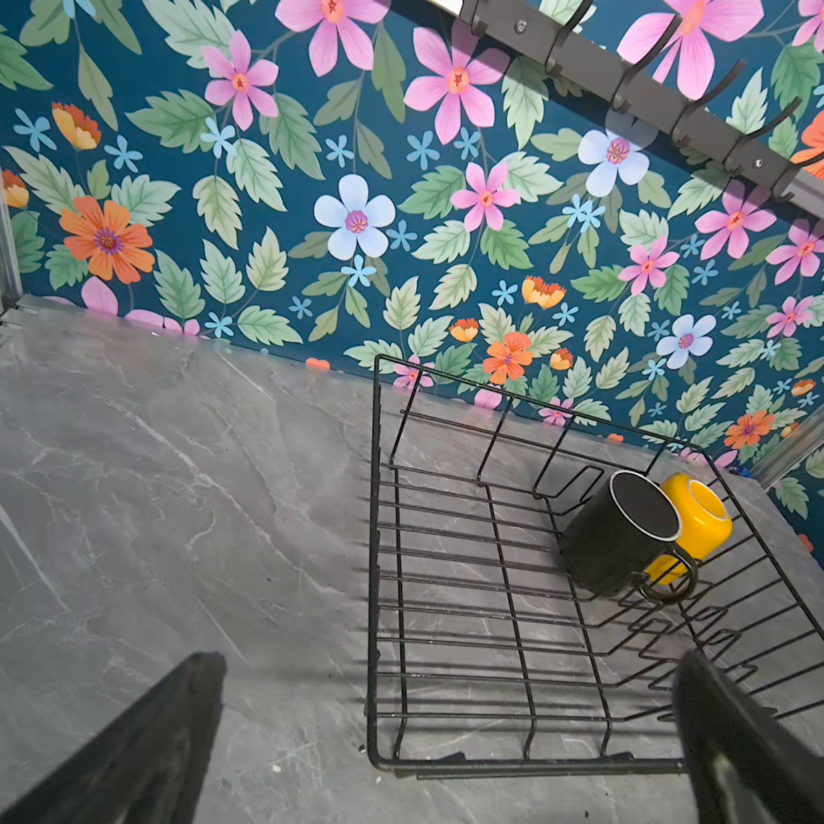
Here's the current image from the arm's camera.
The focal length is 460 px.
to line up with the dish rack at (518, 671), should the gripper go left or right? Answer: right
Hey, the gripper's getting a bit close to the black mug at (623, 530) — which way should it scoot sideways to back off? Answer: left
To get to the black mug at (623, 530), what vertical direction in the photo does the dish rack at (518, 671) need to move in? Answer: up
